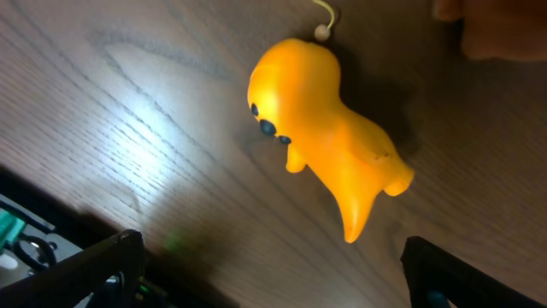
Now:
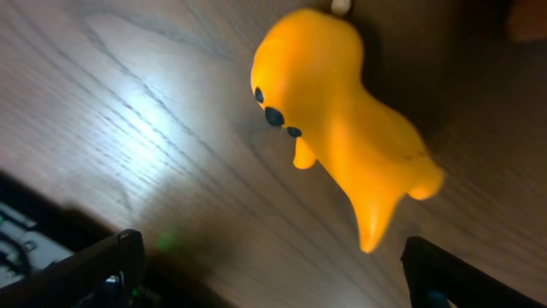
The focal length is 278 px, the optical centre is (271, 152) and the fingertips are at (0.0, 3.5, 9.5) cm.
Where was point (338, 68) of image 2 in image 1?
[320, 87]
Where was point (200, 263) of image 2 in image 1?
[204, 262]
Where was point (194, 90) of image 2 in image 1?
[198, 106]
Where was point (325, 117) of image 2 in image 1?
[311, 127]
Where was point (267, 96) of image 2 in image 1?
[262, 110]
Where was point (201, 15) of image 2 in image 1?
[204, 43]
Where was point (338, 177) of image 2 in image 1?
[324, 178]
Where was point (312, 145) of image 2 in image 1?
[301, 151]
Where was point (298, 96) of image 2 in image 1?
[288, 110]
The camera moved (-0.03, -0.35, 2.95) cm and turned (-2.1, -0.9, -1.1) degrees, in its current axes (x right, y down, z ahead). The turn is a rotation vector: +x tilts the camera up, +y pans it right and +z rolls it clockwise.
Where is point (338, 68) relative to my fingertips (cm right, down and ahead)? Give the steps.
Match in image 1: (320, 87)
Lens distortion: small
Without the rotation = (320, 87) rotated by (2.1, 0.9, 1.1) degrees = (326, 77)
Shift in x = 326 − 338 = -12 px
Pixels from centre = 326 − 271 = 55 px
Depth = (focal length × move right − pixels from centre × move ahead) ÷ shift = (278 × (-0.03) − 55 × 2.95) ÷ (-12) = (-8.34 − 162.25) ÷ (-12) = -170.59 ÷ (-12) = 14.2 cm
Right of the camera = (x − centre x) × depth ÷ focal length = (338 − 271) × 14.2 ÷ 278 = 3.4 cm
Down from the camera = (y − centre y) × depth ÷ focal length = (68 − 152) × 14.2 ÷ 278 = -4.3 cm
From the fingertips = (right, down, depth) − fingertips = (3.4, -4.3, 14.2) − (0.0, 3.5, 9.5) = (3.4, -7.8, 4.7) cm
Between the fingers? no
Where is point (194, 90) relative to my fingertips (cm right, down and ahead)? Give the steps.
Match in image 1: (198, 106)
Lens distortion: small
Without the rotation = (198, 106) rotated by (2.1, 0.9, 1.1) degrees = (203, 94)
Shift in x = 203 − 194 = 9 px, too small to triangulate
Estimated depth ≈ 20.1 cm
Right of the camera = (x − centre x) × depth ÷ focal length = (194 − 271) × 20.1 ÷ 278 = -5.6 cm
Down from the camera = (y − centre y) × depth ÷ focal length = (90 − 152) × 20.1 ÷ 278 = -4.5 cm
From the fingertips = (right, down, depth) − fingertips = (-5.6, -4.5, 20.1) − (0.0, 3.5, 9.5) = (-5.6, -8.0, 10.6) cm
Between the fingers? no
